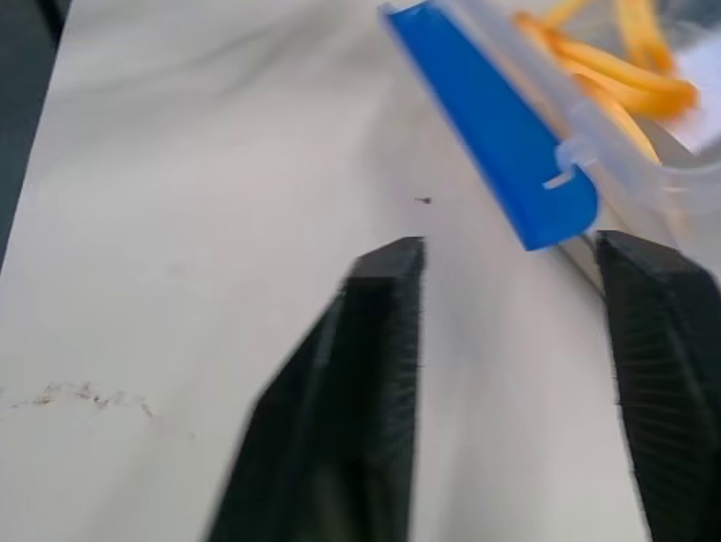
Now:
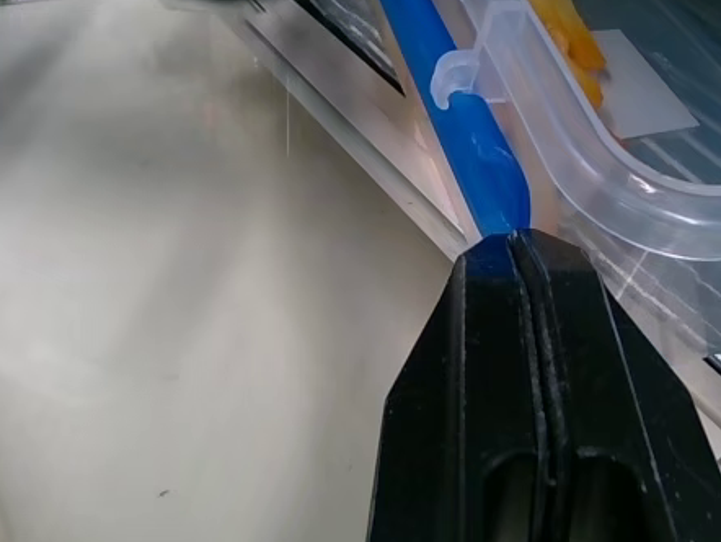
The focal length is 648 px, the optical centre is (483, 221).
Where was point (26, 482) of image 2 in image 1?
hidden
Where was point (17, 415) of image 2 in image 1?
hidden
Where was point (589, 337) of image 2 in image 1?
on the gripper
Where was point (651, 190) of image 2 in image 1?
moved
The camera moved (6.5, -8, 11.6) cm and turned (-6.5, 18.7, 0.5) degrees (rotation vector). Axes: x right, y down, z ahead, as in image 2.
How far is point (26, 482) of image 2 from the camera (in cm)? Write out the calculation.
Same point in image 1: hidden, so can't triangulate
Estimated depth ≈ 14.5 cm
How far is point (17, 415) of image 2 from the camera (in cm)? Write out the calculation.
Same point in image 1: hidden, so can't triangulate
Estimated depth ≈ 15.6 cm
